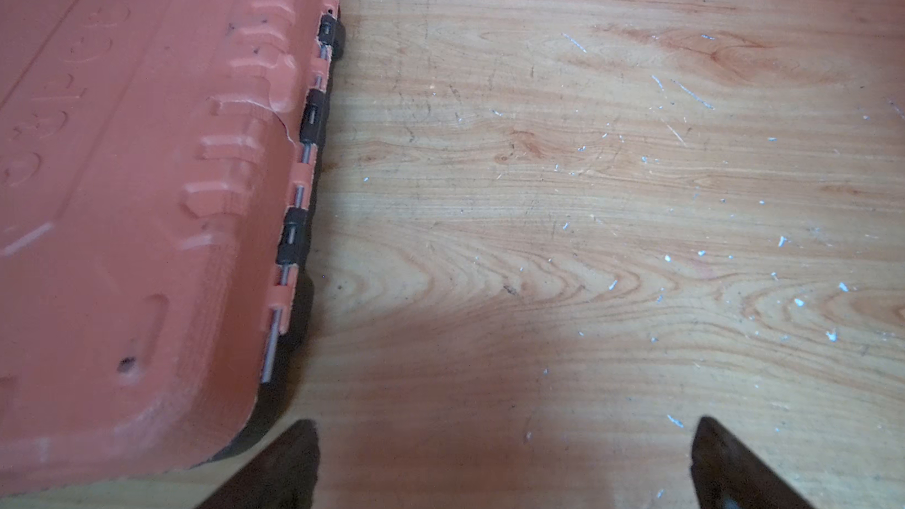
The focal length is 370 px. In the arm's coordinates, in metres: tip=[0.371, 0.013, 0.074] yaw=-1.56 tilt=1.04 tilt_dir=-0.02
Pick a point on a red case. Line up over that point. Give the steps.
Red case: at (151, 57)
Spot straight below the gripper: (498, 452)
Gap right in the image ≈ -0.154 m
Gap up in the image ≈ 0.139 m
Image right, in the arm's axes = (cos(yaw), sin(yaw)) = (cos(-1.56), sin(-1.56)) = (0.011, -1.000)
Image up, in the arm's axes = (-sin(yaw), cos(yaw)) = (1.000, 0.011)
Move = gap right * image right + gap up * image up = -0.154 * (0.011, -1.000) + 0.139 * (1.000, 0.011) = (0.137, 0.156) m
Goal = tip + move = (0.371, 0.013) + (0.137, 0.156) = (0.508, 0.169) m
Length of the move = sqrt(0.137^2 + 0.156^2) = 0.208 m
Lined up before moving (within 0.02 m)? 0.208 >= 0.02, so no
